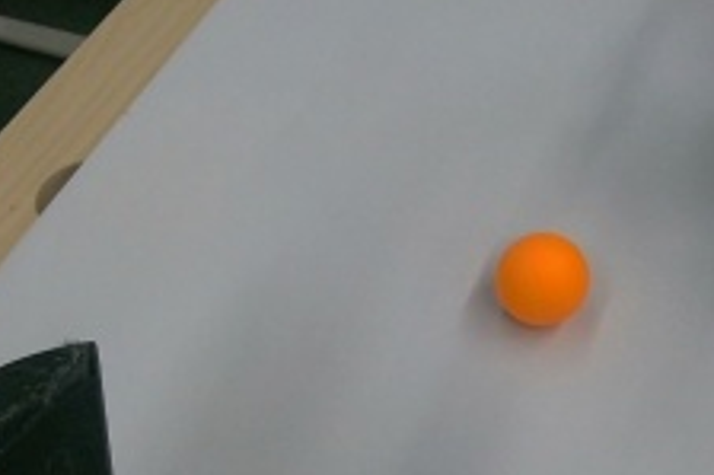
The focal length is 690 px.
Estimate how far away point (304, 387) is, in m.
0.31
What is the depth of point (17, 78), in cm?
150.4
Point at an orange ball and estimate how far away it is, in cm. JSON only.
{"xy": [540, 269], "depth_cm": 28.2}
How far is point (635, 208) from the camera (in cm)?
33.7
